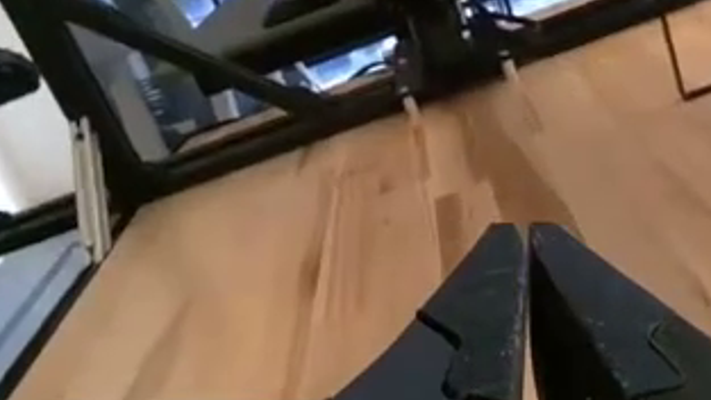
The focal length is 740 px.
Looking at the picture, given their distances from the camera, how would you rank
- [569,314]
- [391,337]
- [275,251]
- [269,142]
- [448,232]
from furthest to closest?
[269,142]
[275,251]
[448,232]
[391,337]
[569,314]

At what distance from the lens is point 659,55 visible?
62.7 centimetres

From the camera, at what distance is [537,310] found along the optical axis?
0.087 metres

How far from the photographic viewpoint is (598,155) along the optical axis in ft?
1.685

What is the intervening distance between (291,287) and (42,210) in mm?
479

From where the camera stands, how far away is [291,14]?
1.111 metres

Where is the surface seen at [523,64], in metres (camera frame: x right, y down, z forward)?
(0.176, -0.140, 0.743)

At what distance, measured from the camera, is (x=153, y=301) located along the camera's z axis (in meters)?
0.601

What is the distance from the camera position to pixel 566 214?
1.517ft

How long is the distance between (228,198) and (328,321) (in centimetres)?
29.7

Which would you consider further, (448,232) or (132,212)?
(132,212)

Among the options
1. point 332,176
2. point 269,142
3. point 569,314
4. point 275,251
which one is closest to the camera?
point 569,314

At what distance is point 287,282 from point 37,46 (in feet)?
1.321

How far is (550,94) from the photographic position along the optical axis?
0.646 metres

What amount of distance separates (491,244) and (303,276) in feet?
1.477

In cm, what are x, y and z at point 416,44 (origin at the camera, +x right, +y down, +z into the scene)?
(6.5, -16.1, 75.2)

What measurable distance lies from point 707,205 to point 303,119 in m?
0.475

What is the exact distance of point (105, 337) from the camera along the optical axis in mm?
579

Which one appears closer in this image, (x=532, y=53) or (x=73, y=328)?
(x=73, y=328)

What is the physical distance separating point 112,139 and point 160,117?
104 mm

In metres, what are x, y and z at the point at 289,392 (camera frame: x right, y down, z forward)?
(-0.034, 0.104, 0.425)

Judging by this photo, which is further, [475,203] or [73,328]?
[73,328]

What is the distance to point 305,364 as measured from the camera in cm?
44.2
